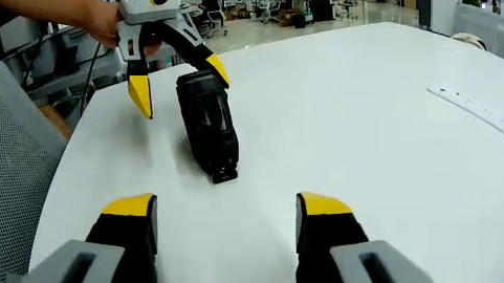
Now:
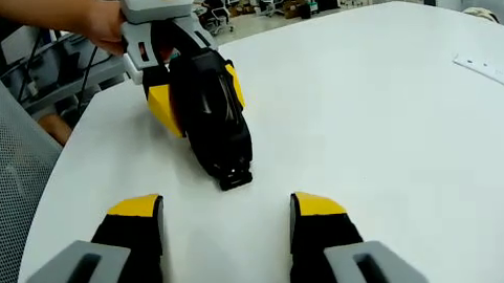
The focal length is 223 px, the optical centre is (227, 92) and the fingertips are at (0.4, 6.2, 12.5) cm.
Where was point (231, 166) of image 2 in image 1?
[221, 164]
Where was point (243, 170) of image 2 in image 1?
[231, 168]
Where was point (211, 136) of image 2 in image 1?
[208, 141]
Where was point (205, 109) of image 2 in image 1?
[206, 121]
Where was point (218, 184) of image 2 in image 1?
[210, 178]
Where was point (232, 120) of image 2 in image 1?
[224, 130]
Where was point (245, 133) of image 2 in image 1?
[234, 139]
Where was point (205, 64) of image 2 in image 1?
[207, 85]
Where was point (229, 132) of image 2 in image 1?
[222, 138]
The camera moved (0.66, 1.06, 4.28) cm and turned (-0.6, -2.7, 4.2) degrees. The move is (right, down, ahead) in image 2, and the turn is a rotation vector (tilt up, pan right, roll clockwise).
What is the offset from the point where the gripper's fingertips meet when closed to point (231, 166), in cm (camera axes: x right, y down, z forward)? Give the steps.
Same point in image 1: (221, 164)
Lens distortion: small
Corrected for the turn = (221, 164) rotated by (0.6, 2.7, -4.2) degrees = (237, 161)
Parallax in x = 237 - 231 = 6 px, too small to triangulate
Depth: about 15.0 cm
Right of the camera: about 0.2 cm
Down from the camera: about 5.2 cm
Offset = (right, down, depth) - fingertips = (0.2, 5.2, 15.0) - (0.4, 6.2, 12.5) = (-0.2, -1.0, 2.5) cm
Between the fingers? no
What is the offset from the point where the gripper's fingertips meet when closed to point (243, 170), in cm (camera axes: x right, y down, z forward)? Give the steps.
Same point in image 1: (231, 168)
Lens distortion: small
Corrected for the turn = (231, 168) rotated by (0.6, 2.7, -4.2) degrees = (247, 165)
Parallax in y = 165 - 170 = -5 px, too small to triangulate
Depth: about 15.0 cm
Right of the camera: about 1.1 cm
Down from the camera: about 5.5 cm
Offset = (right, down, depth) - fingertips = (1.1, 5.5, 15.0) - (0.4, 6.2, 12.5) = (0.7, -0.7, 2.5) cm
Between the fingers? no
